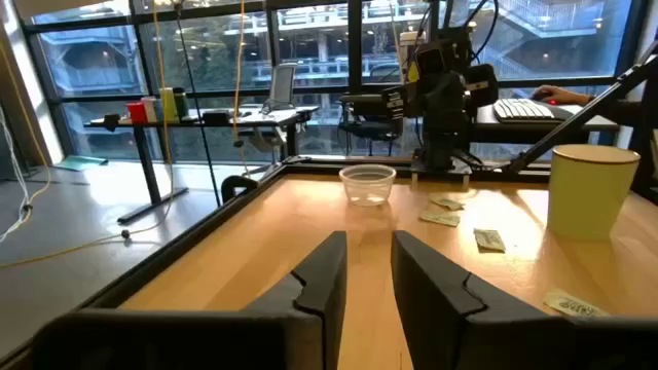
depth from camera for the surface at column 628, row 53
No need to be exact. About 253 cm.
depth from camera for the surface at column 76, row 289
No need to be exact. About 187 cm.
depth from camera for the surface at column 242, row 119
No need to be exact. About 222 cm.
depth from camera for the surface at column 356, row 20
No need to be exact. About 117 cm.
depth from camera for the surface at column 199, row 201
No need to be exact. About 305 cm.
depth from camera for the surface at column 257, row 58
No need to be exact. About 325 cm.
